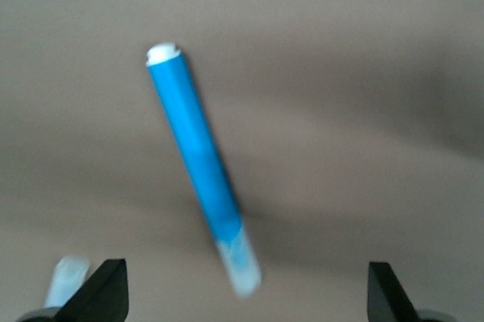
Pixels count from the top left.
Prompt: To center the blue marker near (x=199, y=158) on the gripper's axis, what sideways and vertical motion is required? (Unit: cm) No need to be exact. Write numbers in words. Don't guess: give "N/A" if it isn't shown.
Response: Left: three centimetres, up: four centimetres

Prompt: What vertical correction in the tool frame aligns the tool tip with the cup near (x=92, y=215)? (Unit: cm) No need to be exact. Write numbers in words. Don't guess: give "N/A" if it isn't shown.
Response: N/A

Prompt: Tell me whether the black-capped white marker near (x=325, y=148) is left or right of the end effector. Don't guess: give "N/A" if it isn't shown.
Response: N/A

